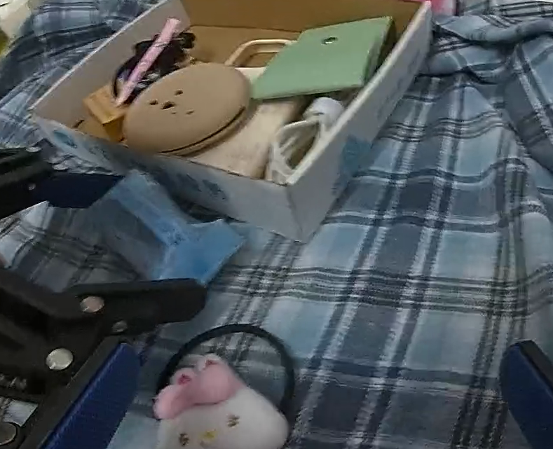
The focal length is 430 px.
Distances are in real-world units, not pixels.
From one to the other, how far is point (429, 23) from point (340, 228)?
163mm

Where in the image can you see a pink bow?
(210,384)

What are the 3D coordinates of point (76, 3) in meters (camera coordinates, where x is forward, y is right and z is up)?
(0.427, -0.245, 0.260)

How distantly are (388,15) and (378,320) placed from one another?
21.6 centimetres

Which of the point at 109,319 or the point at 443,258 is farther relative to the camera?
the point at 443,258

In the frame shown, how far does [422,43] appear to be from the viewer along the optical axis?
0.25 meters

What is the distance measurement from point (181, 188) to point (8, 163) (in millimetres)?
95

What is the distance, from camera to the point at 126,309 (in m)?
0.14

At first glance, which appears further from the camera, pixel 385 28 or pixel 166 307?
pixel 385 28

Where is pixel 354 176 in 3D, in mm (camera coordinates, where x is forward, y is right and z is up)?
(219, 40, 25)

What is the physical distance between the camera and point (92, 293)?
0.14 meters

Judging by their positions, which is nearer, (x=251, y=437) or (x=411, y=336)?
(x=251, y=437)

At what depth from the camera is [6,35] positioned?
496 mm

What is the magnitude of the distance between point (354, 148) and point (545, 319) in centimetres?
12.0

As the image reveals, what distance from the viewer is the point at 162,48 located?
0.29 meters

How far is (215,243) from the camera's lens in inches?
6.93

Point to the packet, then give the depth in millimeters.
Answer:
[171,232], 174 millimeters

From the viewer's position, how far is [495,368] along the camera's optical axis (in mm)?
135

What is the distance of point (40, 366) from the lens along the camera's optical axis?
0.11m
